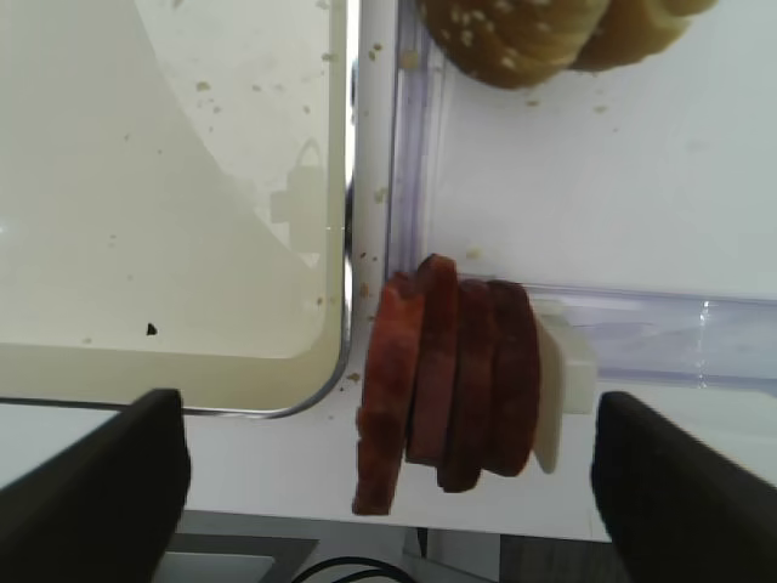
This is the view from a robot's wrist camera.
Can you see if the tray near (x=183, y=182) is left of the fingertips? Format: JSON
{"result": true}
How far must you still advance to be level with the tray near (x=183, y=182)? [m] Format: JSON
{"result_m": 0.101}
